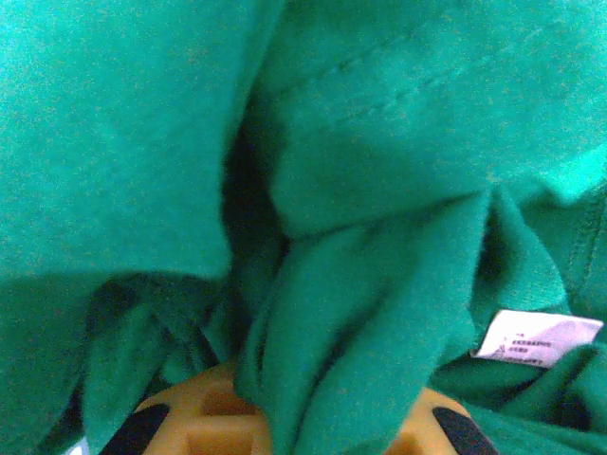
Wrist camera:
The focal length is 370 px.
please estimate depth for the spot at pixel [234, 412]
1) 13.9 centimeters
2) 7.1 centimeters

2

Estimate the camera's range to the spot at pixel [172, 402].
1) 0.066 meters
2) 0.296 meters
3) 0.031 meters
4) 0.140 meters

1

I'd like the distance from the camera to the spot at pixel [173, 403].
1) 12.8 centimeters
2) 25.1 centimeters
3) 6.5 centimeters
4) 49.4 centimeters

3

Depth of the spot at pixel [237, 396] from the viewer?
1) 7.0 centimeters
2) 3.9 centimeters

1

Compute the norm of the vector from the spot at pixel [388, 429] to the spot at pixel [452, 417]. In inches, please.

0.6 inches

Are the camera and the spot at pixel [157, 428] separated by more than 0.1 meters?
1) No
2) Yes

1

